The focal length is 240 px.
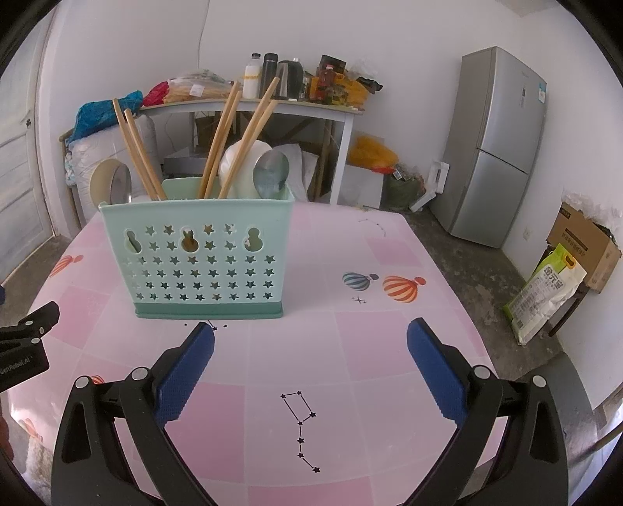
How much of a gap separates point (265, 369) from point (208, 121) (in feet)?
6.144

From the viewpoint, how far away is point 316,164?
4.962 ft

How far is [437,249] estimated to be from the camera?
149.9cm

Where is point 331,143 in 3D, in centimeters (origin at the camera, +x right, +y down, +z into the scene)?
(16.9, -81.7, 157.8)

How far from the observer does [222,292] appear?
23.9cm

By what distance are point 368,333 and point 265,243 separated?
0.535 ft

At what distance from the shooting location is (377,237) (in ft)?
1.572

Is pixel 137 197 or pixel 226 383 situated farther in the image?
pixel 137 197

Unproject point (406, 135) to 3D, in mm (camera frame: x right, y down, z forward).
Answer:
(883, -1093, 1824)

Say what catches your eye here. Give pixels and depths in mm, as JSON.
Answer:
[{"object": "mint green utensil holder", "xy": [203, 255], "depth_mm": 207}, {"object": "metal spoon", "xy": [272, 175], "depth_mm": 204}, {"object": "white spoon", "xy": [250, 158], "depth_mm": 212}, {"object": "cluttered side table", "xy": [249, 104], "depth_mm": 797}, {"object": "pink table", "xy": [350, 350], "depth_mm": 249}, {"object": "fridge", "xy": [495, 152], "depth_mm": 1217}]

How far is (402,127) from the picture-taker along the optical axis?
1.783 m

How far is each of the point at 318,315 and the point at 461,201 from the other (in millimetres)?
1751

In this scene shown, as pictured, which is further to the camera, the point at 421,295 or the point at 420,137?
the point at 420,137

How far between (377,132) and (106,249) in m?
2.122

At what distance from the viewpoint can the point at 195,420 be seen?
0.155 m

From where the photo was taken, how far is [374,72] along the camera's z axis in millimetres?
1471

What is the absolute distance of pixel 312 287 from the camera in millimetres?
328

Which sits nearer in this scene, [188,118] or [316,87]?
[316,87]
